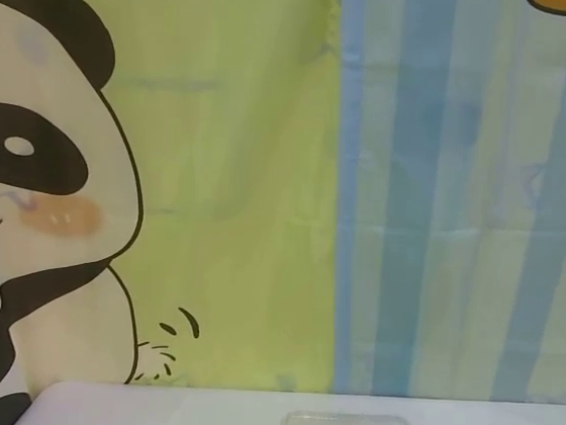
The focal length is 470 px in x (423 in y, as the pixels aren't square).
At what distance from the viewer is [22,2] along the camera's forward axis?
1.844 feet

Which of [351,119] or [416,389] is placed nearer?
[351,119]

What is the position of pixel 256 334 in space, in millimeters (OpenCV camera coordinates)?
(-38, 200, 697)

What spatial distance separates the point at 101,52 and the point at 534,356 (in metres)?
0.716

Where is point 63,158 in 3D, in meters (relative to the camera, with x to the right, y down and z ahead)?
(-0.265, -0.071, 0.632)

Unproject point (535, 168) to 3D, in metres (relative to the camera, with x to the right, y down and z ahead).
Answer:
(0.299, -0.059, 0.532)

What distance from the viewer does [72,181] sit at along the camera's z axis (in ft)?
2.104

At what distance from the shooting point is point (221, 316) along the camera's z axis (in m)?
0.689

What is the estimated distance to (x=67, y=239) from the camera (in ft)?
2.194

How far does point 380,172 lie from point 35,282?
495mm

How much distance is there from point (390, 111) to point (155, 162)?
0.940 feet

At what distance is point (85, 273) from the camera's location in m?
0.687

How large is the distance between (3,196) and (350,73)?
0.467 metres

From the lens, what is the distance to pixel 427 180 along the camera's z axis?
1.800 ft

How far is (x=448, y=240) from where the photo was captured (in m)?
0.578

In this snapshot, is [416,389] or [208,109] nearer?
[208,109]

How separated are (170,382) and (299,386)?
20.3 cm

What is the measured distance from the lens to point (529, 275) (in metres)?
0.590

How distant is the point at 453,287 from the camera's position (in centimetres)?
61.0

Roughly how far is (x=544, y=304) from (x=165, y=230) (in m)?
0.525
